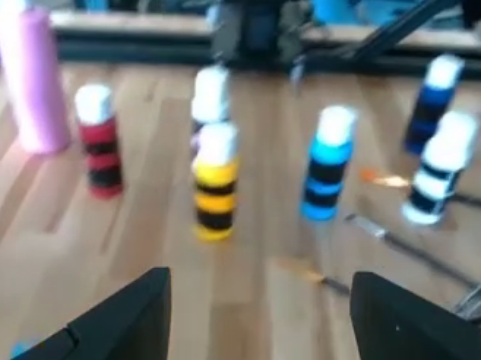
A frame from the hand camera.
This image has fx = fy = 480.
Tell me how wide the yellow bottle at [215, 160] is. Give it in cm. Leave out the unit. 3.2
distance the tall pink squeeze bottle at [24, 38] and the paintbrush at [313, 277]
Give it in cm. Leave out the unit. 31.9
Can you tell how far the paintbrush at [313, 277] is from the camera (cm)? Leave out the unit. 37.5
